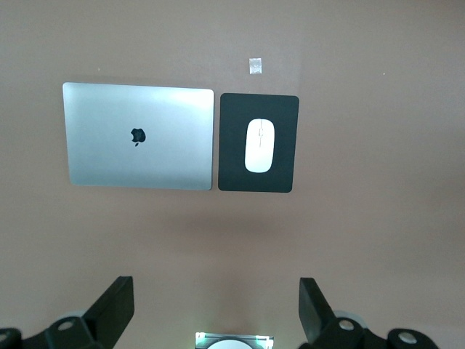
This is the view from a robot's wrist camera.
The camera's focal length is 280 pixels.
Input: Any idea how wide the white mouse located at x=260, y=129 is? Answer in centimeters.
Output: about 5.9 centimeters
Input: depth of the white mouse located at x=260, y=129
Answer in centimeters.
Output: about 59.1 centimeters
